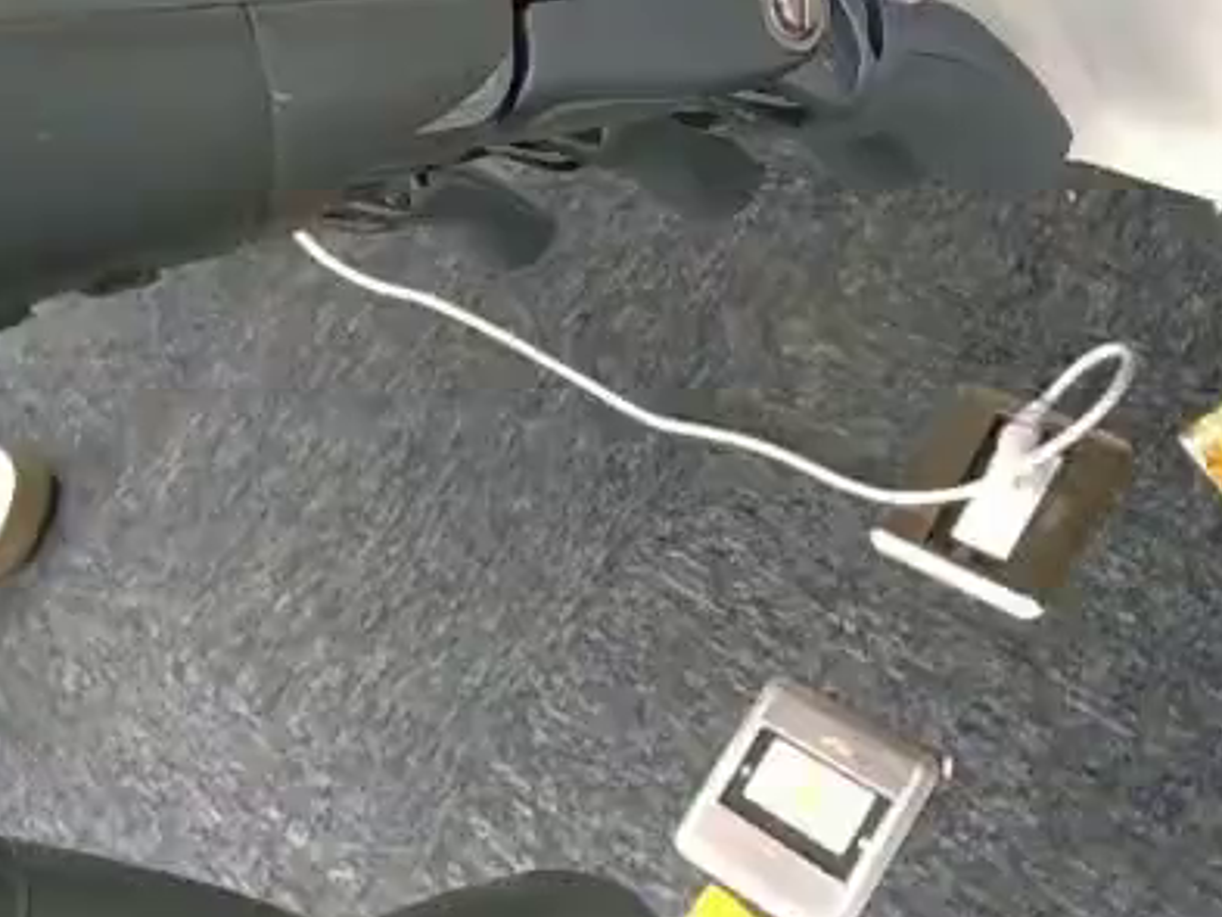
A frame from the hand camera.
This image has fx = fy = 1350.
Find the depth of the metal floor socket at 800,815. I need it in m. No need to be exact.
about 0.66 metres
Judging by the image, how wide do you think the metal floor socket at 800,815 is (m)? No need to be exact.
about 0.10 metres
